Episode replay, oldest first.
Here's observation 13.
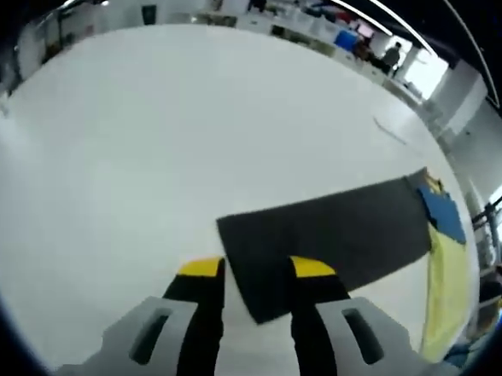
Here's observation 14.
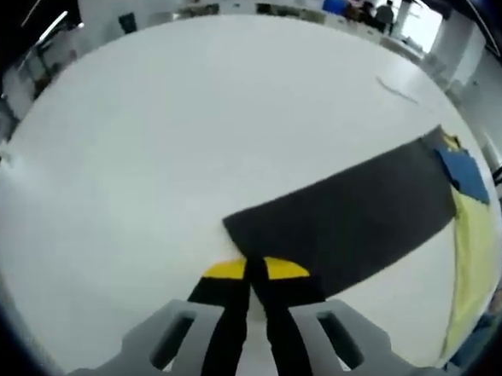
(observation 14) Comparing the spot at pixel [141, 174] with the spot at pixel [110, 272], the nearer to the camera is the spot at pixel [110, 272].
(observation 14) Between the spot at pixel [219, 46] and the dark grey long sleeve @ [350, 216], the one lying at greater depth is the spot at pixel [219, 46].
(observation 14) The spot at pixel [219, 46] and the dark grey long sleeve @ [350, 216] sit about 393 millimetres from each other.
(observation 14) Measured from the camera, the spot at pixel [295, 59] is 270 millimetres away.
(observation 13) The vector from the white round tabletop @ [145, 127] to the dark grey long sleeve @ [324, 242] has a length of 221 millimetres.
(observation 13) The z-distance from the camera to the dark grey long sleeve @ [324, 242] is 147 millimetres.
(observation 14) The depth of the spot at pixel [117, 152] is 161 millimetres.
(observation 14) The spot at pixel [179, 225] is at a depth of 131 millimetres.
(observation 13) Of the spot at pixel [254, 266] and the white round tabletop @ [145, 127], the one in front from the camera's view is the spot at pixel [254, 266].
